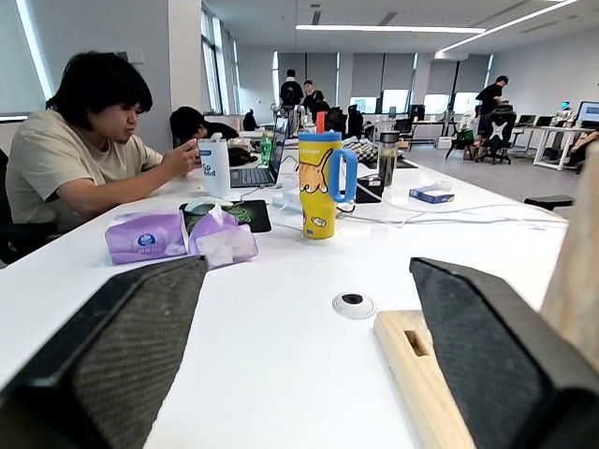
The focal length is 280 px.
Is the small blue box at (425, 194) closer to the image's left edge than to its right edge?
No
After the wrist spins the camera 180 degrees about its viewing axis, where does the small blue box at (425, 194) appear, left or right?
Left
